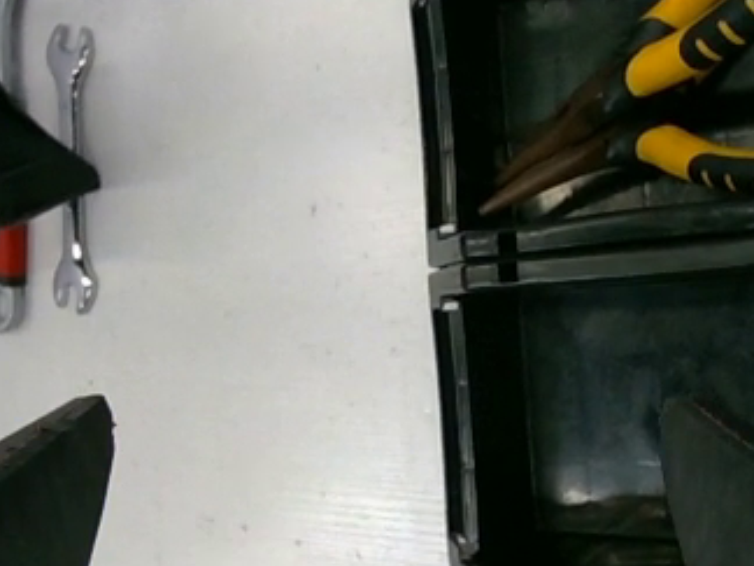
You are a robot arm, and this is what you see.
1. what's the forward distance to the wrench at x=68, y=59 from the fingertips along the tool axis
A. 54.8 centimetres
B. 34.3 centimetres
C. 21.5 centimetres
B. 34.3 centimetres
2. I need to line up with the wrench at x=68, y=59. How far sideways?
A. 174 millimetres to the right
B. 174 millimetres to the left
B. 174 millimetres to the left
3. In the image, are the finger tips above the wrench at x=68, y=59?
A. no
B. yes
A. no
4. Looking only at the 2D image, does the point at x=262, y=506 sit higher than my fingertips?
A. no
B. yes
A. no
